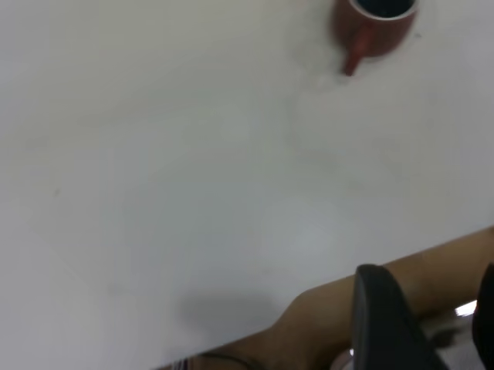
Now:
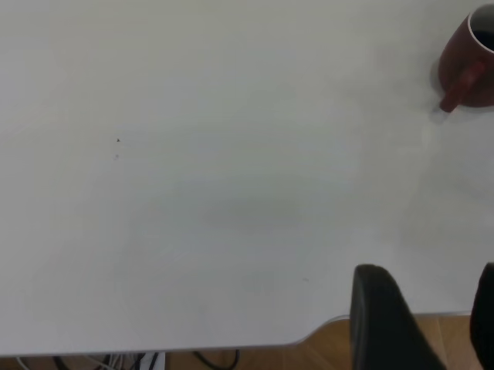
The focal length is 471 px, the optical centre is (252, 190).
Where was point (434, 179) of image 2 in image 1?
[352, 143]
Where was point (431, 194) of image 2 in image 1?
[353, 158]
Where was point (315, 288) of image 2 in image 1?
[276, 275]
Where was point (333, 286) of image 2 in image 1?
[291, 268]
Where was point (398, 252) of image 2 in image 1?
[337, 221]
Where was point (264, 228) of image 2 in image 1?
[219, 236]
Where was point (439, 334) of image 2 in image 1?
hidden
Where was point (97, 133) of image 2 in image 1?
[36, 194]
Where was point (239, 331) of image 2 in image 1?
[226, 331]
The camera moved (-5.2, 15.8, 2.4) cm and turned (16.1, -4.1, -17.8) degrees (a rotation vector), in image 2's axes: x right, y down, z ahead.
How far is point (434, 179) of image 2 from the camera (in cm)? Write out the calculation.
In image 1: (352, 143)
Lens distortion: small
Corrected for the turn = (352, 143) rotated by (-16.1, 4.1, 17.8) degrees = (379, 315)
Parallax in y = 315 - 179 = 136 px
Pixels from centre = 315 - 190 = 125 px
Depth = (focal length · move down - pixels from centre · move ahead) / parallax = (471 · 15.8 - 125 · 2.4) / 136 = (7441.8 - 300) / 136 = 7141.8 / 136 = 52.5 cm
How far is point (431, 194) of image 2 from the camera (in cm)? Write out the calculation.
In image 1: (353, 158)
Lens distortion: small
Corrected for the turn = (353, 158) rotated by (-16.1, 4.1, 17.8) degrees = (376, 330)
Parallax in y = 330 - 194 = 136 px
Pixels from centre = 330 - 190 = 140 px
Depth = (focal length · move down - pixels from centre · move ahead) / parallax = (471 · 15.8 - 140 · 2.4) / 136 = (7441.8 - 336) / 136 = 7105.8 / 136 = 52.2 cm
